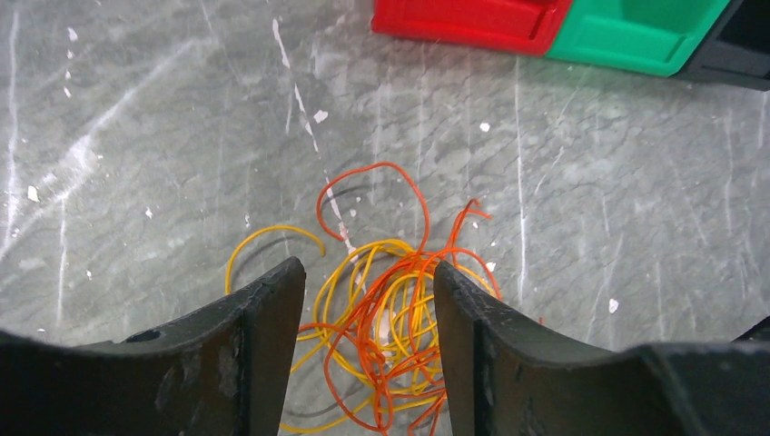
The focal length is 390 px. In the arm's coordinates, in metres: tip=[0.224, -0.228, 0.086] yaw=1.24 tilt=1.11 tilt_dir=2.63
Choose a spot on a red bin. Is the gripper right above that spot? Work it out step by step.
Red bin: pixel (504, 24)
Spot straight below the gripper: (328, 275)
Error right in the image ≈ 0.095 m
Error up in the image ≈ 0.152 m
Image right, in the arm's axes = (cos(yaw), sin(yaw)) = (cos(1.24), sin(1.24)) = (0.325, 0.946)
Image up, in the arm's axes = (-sin(yaw), cos(yaw)) = (-0.946, 0.325)
Move = error right × image right + error up × image up = 0.095 × (0.325, 0.946) + 0.152 × (-0.946, 0.325) = (-0.113, 0.139) m
Goal = tip + move = (0.224, -0.228) + (-0.113, 0.139) = (0.111, -0.089) m
Distance to move = √((-0.113)² + 0.139²) = 0.179 m
Lined up (within 0.02 m)? 0.179 ≥ 0.02, so no
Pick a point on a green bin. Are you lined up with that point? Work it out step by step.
Green bin: pixel (637, 35)
Spot straight below the gripper: (328, 275)
Error right in the image ≈ 0.198 m
Error up in the image ≈ 0.166 m
Image right, in the arm's axes = (cos(yaw), sin(yaw)) = (cos(1.24), sin(1.24)) = (0.325, 0.946)
Image up, in the arm's axes = (-sin(yaw), cos(yaw)) = (-0.946, 0.325)
Move = error right × image right + error up × image up = 0.198 × (0.325, 0.946) + 0.166 × (-0.946, 0.325) = (-0.093, 0.241) m
Goal = tip + move = (0.224, -0.228) + (-0.093, 0.241) = (0.131, 0.013) m
Distance to move = √((-0.093)² + 0.241²) = 0.258 m
Lined up (within 0.02 m)? 0.258 ≥ 0.02, so no
